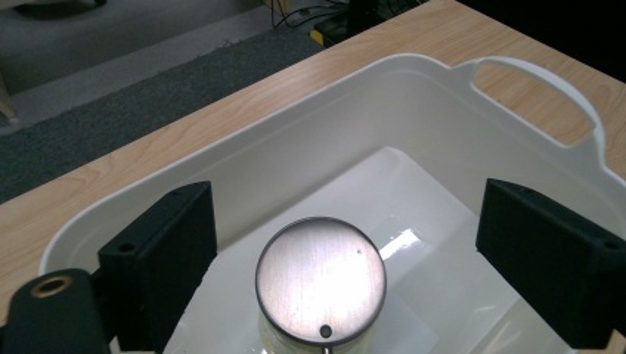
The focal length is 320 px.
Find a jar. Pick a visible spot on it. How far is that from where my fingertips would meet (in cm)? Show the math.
Where the fingertips would meet: at (340, 198), depth ~ 11.4 cm
Jar: at (321, 283), depth ~ 12.1 cm
Ahead = object depth - fingertip depth = 12.1 - 11.4 = 0.7 cm
Right of the fingertips ~ -0.7 cm
Down from the fingertips ~ 3.3 cm
Total distance = sqrt(ahead**2 + right**2 + down**2) = sqrt(0.7**2 + (-0.7)**2 + 3.3**2) = 3.4 cm
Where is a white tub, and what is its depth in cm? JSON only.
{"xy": [456, 95], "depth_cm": 21.9}
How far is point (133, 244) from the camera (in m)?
0.06
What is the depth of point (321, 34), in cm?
145.2
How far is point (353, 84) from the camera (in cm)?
21.8
